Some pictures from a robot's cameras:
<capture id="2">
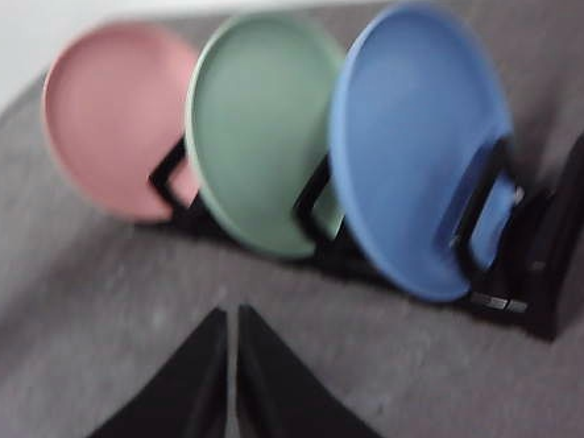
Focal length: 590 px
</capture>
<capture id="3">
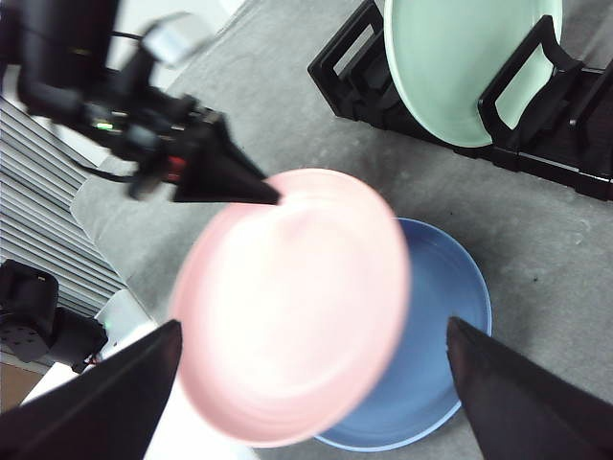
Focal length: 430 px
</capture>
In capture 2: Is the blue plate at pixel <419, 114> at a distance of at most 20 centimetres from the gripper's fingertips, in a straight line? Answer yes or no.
No
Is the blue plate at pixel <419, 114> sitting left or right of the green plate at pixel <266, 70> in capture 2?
Right
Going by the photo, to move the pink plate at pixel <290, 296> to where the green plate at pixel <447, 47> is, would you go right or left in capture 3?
Right
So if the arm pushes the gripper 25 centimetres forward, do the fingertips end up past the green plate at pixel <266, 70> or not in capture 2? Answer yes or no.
No
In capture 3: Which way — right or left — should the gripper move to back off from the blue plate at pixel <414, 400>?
Left
